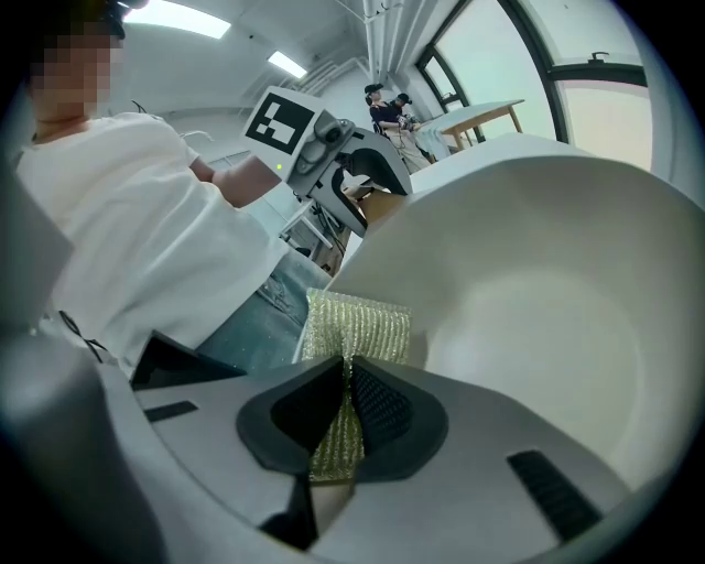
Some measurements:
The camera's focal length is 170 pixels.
### what is distance of the surface at (400,373) to the camera
Measure in m. Digits only.
0.08

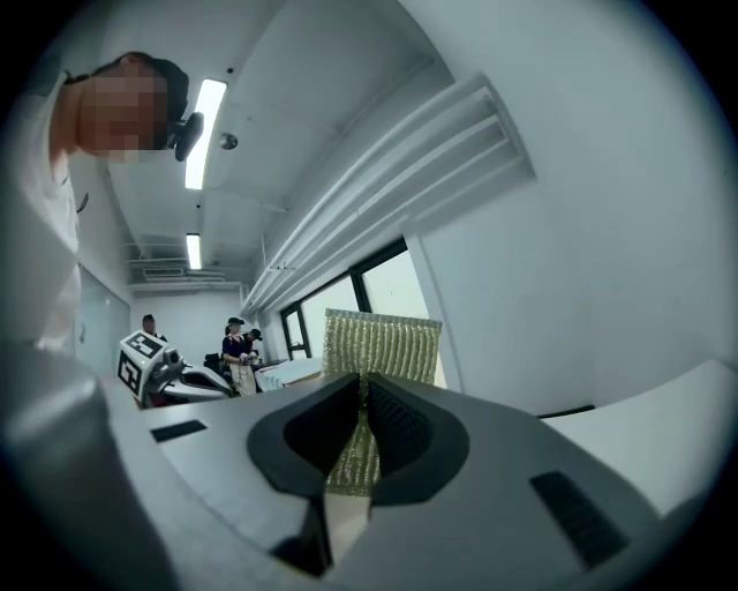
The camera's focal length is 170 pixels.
### what is distance of the surface at (352,252) to the camera
Measure in m. Digits only.
1.91

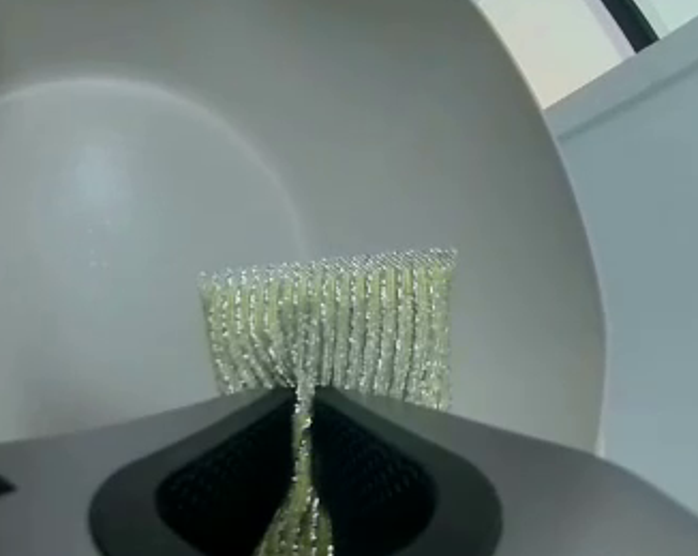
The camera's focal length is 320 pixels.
### what is distance of the glittery yellow-green scrubber at (326,336) to the camera
Measure in m. Digits only.
0.12

